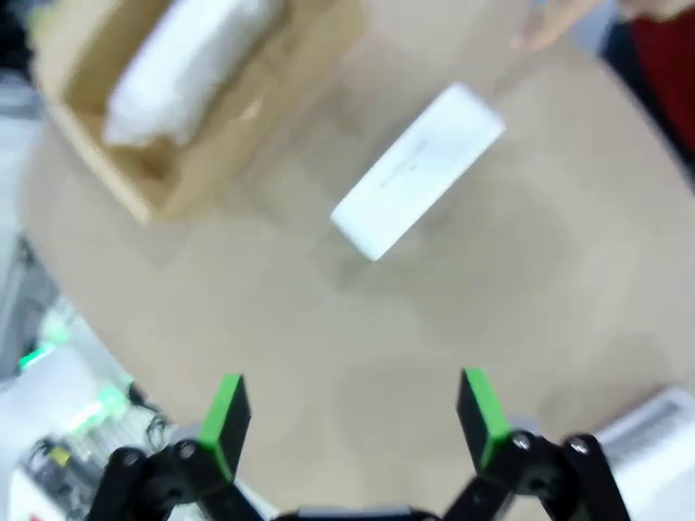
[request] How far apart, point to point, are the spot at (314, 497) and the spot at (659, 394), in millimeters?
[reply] Around 412mm.
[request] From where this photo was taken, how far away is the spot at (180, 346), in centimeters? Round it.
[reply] Roughly 40cm from the viewpoint.
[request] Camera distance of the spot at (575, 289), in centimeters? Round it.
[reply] The camera is 32cm from the spot at (575, 289).
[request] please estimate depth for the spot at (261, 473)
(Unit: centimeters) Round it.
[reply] Depth: 42cm.
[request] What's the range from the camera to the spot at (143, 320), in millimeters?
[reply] I'd say 407mm.
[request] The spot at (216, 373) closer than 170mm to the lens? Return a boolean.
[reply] false
